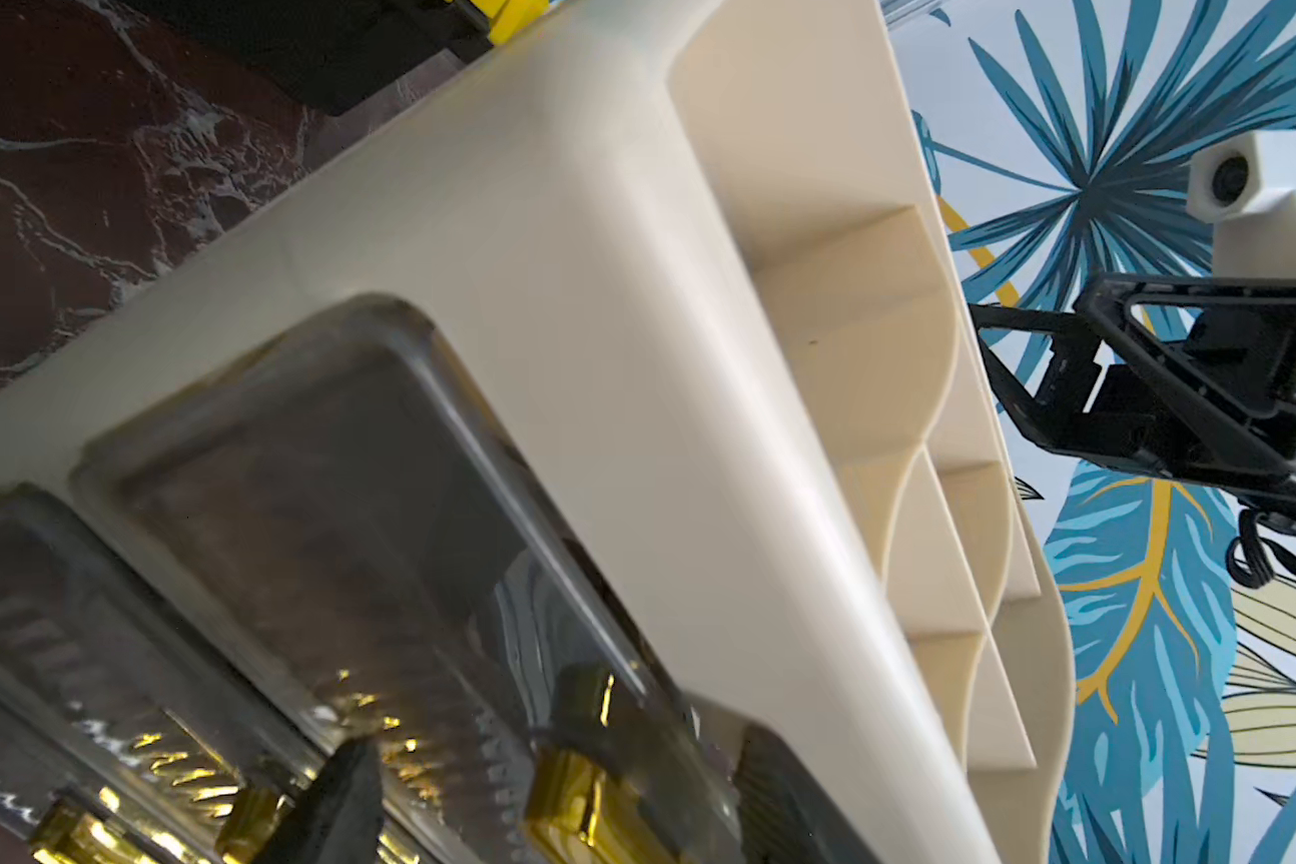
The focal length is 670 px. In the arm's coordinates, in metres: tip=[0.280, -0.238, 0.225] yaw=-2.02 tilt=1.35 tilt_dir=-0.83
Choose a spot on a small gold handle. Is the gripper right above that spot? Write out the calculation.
Small gold handle: pixel (590, 831)
Going straight down, the gripper lands at: (559, 761)
Gap right in the picture ~ 0.009 m
Gap up in the picture ~ -0.007 m
Picture right, in the arm's axes = (cos(yaw), sin(yaw)) = (cos(-2.02), sin(-2.02)) = (-0.434, -0.901)
Picture up, in the arm's axes = (-sin(yaw), cos(yaw)) = (0.901, -0.434)
Move = gap right * picture right + gap up * picture up = 0.009 * (-0.434, -0.901) + (-0.007) * (0.901, -0.434) = (-0.010, -0.005) m
Target = tip + move = (0.280, -0.238) + (-0.010, -0.005) = (0.270, -0.243) m
Length of the move = sqrt((-0.010)**2 + (-0.005)**2) = 0.011 m
Lined up (within 0.02 m)? 0.011 < 0.02, so yes
